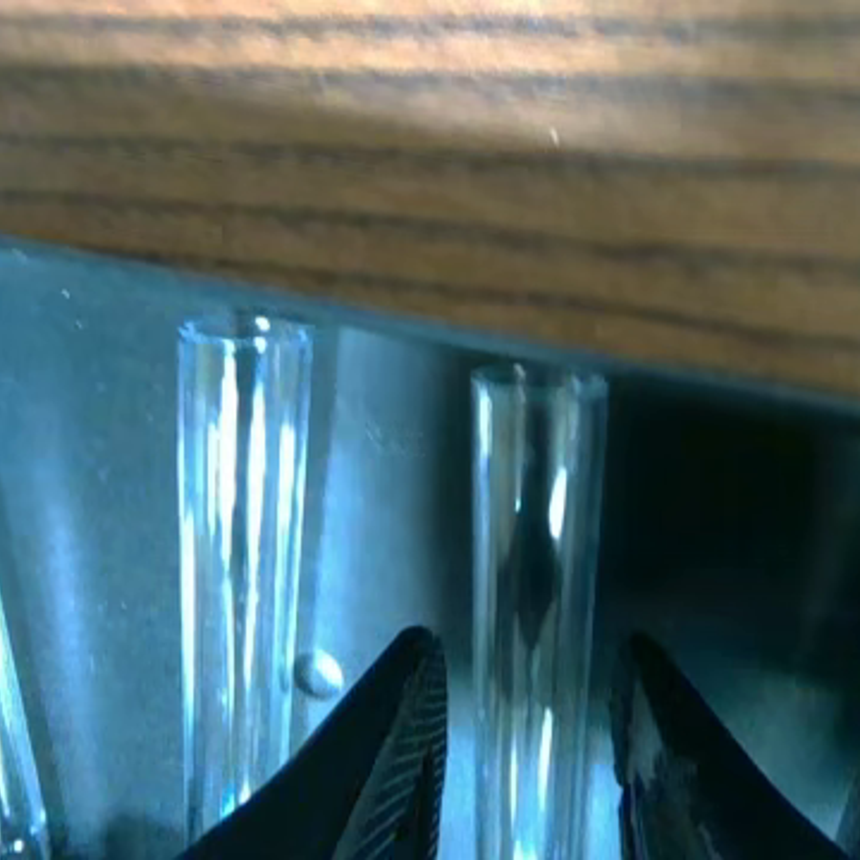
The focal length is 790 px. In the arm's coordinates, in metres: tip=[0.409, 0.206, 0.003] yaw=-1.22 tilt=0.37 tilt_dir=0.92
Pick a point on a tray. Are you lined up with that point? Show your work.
Tray: at (75, 381)
Where the gripper would land: (550, 626)
Offset right in the image ~ -0.078 m
Offset up in the image ~ 0.033 m
Image right, in the arm's axes = (cos(yaw), sin(yaw)) = (cos(-1.22), sin(-1.22)) = (0.344, -0.939)
Image up, in the arm's axes = (-sin(yaw), cos(yaw)) = (0.939, 0.344)
Move = offset right * image right + offset up * image up = -0.078 * (0.344, -0.939) + 0.033 * (0.939, 0.344) = (0.004, 0.085) m
New position = tip + move = (0.409, 0.206) + (0.004, 0.085) = (0.413, 0.291) m
Length of the move = sqrt(0.004**2 + 0.085**2) = 0.085 m
Lined up (within 0.02 m)? 0.085 >= 0.02, so no
